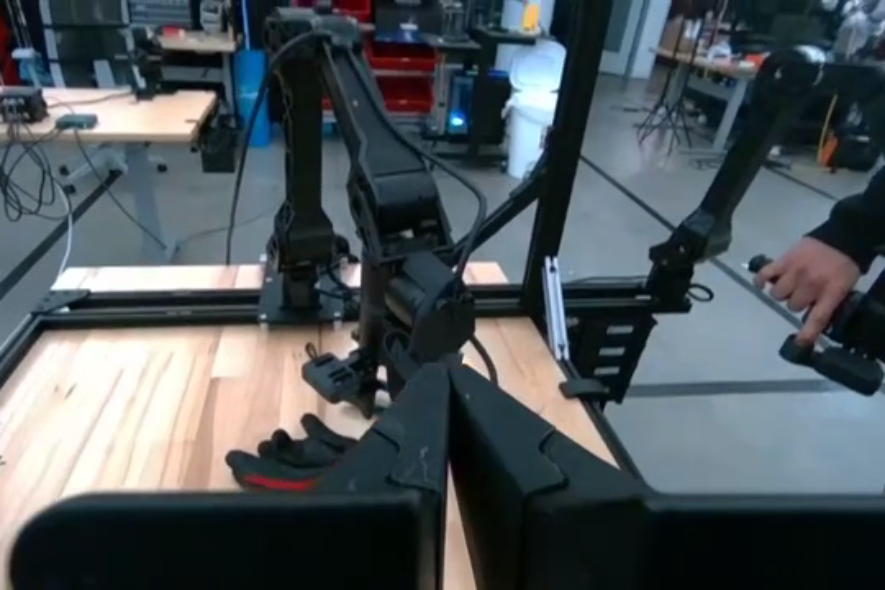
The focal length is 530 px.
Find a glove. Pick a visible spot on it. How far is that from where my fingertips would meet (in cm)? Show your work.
Where the fingertips would meet: pixel (450, 393), depth ≈ 11.0 cm
Glove: pixel (292, 461), depth ≈ 52.6 cm
Ahead = object depth - fingertip depth = 52.6 - 11.0 = 41.6 cm
Right of the fingertips ≈ -11.8 cm
Down from the fingertips ≈ 14.1 cm
Total distance = √(ahead² + right² + down²) = √(41.6² + (-11.8)² + 14.1²) = 45.5 cm
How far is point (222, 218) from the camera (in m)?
3.15
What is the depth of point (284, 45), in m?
0.53
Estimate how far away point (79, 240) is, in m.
2.80
